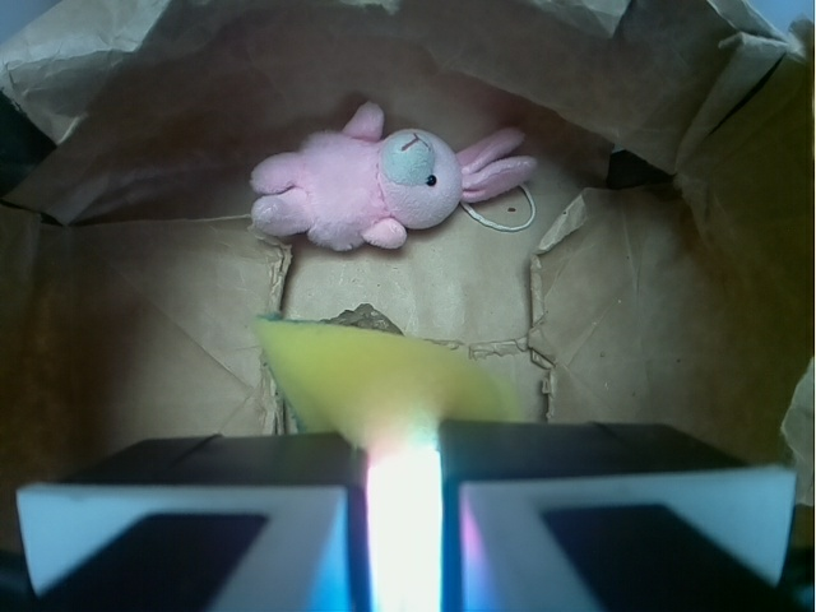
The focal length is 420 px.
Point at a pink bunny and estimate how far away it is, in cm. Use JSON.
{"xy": [352, 188], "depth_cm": 15.2}
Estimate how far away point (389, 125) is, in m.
0.159
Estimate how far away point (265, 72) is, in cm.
13.7
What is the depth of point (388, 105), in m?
0.156
